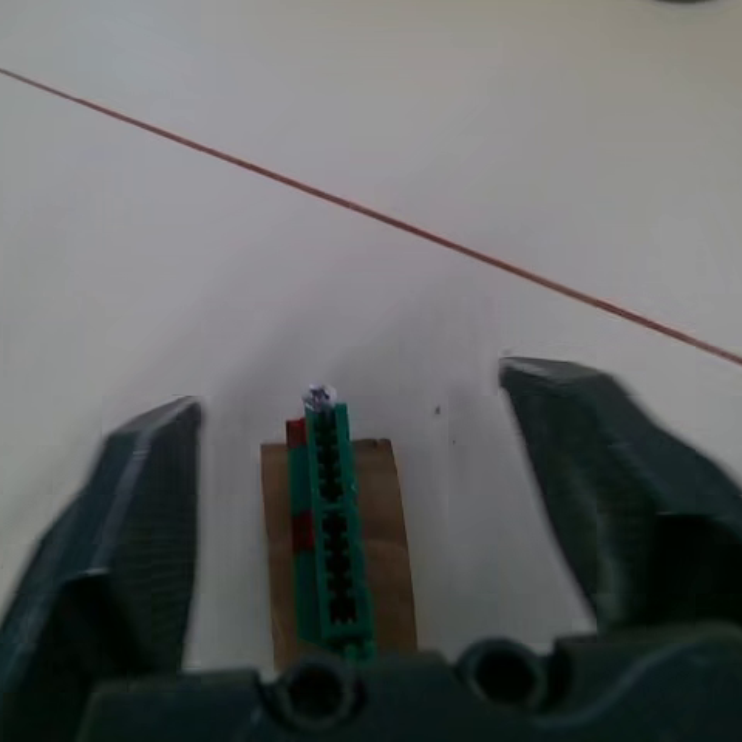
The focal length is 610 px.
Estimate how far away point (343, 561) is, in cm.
10.2
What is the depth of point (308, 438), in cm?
11.1
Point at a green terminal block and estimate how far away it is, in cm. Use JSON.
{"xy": [336, 625], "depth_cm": 9.6}
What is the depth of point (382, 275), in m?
0.15
